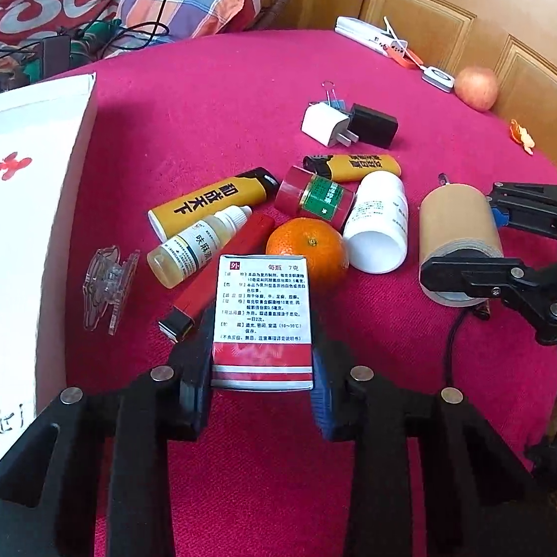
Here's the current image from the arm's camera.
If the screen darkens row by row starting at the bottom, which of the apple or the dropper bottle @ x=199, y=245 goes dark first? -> the dropper bottle
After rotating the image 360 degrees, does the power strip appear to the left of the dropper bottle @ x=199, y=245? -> no
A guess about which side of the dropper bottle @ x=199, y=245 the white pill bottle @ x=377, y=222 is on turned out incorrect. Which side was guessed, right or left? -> left
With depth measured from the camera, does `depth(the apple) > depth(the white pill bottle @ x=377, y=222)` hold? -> yes
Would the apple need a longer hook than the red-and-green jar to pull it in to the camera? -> yes
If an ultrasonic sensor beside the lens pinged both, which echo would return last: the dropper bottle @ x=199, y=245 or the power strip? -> the power strip
